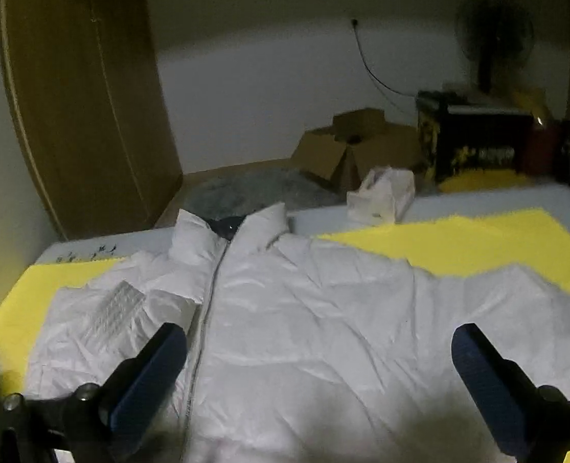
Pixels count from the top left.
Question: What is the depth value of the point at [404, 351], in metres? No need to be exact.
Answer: about 0.30 m

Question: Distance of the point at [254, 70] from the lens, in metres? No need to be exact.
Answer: about 1.52 m

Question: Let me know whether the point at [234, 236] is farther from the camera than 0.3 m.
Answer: yep

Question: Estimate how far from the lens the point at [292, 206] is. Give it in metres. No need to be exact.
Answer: about 1.35 m

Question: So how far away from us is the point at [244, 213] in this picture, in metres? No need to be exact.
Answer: about 1.38 m

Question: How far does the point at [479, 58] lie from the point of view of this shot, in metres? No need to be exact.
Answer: about 1.19 m

